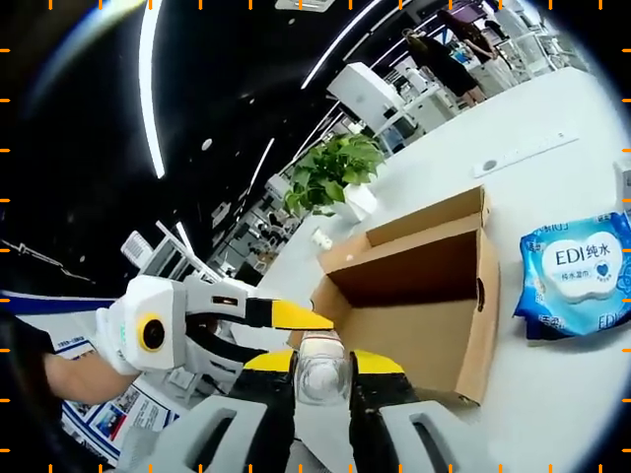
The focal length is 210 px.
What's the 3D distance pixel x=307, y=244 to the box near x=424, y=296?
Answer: 91.3 cm
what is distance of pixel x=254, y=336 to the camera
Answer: 79.6 cm
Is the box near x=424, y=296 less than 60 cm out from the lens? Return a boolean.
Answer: True
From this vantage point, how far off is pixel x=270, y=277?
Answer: 139.8 cm
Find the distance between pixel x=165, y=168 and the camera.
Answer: 194.1 cm
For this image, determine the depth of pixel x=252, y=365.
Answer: 8.1 cm
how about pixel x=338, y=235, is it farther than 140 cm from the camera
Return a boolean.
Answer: False
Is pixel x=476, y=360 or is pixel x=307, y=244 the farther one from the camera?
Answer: Pixel x=307, y=244
